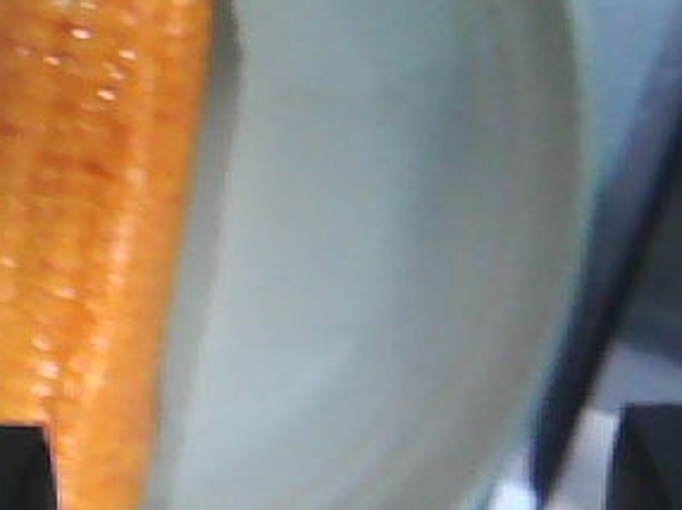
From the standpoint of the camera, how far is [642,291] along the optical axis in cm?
17.1

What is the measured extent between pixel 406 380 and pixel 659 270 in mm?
53

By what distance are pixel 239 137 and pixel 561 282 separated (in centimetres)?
6.6

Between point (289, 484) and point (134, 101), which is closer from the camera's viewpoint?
point (134, 101)

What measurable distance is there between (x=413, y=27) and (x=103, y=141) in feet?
0.188

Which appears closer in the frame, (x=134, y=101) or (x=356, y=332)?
(x=134, y=101)

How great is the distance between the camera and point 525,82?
0.190 meters

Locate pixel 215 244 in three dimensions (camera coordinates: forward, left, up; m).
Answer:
(0.215, 0.023, 0.002)

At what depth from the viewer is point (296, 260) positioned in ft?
0.694

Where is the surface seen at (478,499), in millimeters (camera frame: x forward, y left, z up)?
(187, -21, -38)

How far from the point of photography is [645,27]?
0.654 feet

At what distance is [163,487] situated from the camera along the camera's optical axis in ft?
0.726

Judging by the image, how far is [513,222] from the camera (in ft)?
0.630

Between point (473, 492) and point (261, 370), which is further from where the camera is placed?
point (261, 370)

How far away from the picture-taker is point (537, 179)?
187 mm

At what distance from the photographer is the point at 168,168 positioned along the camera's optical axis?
7.43 inches

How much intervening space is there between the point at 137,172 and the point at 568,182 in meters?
0.067

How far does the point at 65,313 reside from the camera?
0.608 ft

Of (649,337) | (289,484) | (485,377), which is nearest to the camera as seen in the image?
(649,337)

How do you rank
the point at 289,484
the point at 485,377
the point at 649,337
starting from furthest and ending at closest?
the point at 289,484
the point at 485,377
the point at 649,337

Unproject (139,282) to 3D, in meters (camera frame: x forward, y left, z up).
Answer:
(0.189, 0.032, -0.004)

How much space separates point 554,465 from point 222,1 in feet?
0.323

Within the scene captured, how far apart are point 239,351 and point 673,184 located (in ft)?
0.281
